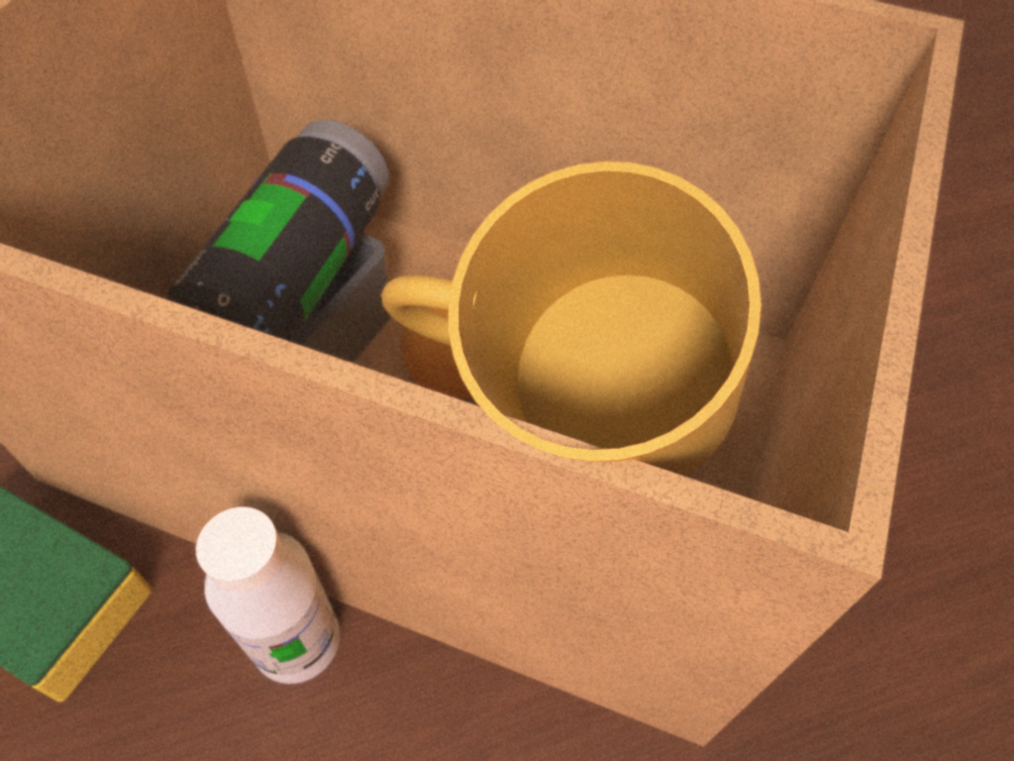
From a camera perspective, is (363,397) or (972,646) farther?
(972,646)

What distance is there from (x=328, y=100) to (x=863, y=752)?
0.456 metres

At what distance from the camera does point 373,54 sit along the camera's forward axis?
1.558 feet

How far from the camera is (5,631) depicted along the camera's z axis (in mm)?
393

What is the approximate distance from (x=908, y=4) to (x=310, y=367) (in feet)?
2.334

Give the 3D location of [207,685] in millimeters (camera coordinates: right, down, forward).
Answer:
(-146, 148, 416)

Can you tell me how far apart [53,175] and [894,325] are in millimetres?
371

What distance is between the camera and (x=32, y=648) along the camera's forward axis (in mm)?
389

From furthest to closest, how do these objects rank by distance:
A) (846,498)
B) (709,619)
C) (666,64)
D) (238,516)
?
(666,64)
(238,516)
(709,619)
(846,498)

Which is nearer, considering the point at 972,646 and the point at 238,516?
the point at 238,516

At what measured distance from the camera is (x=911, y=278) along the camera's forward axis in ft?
0.911

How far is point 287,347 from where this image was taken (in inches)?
10.17

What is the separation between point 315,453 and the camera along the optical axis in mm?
295

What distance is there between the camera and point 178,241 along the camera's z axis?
513 millimetres

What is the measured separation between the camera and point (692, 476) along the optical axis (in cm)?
48.0

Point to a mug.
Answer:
(600, 314)

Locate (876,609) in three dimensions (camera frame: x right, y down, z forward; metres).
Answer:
(0.191, 0.119, 0.442)

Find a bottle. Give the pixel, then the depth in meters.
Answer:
(267, 596), 0.339 meters

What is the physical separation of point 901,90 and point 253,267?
1.007ft
